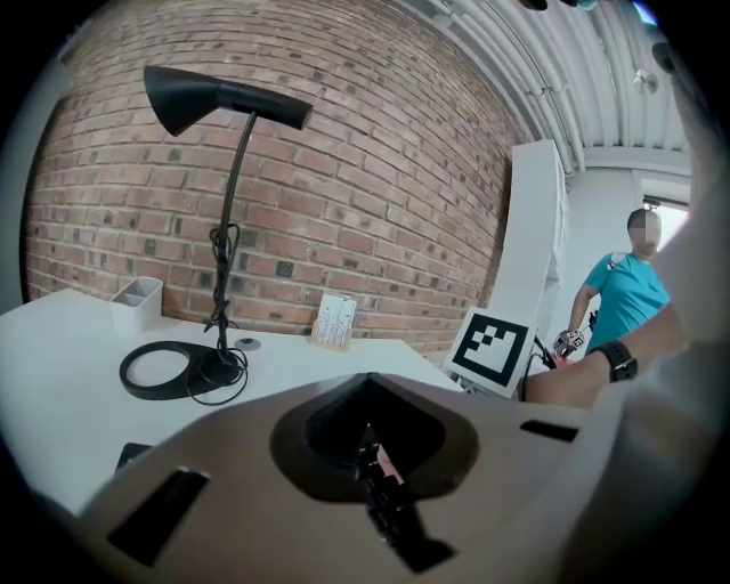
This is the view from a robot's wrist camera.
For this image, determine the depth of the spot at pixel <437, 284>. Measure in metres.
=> 0.673 m
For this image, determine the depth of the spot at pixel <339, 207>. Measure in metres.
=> 0.436 m
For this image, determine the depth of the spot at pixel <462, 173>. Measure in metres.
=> 0.597 m
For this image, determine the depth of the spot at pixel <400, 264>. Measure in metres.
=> 0.569 m
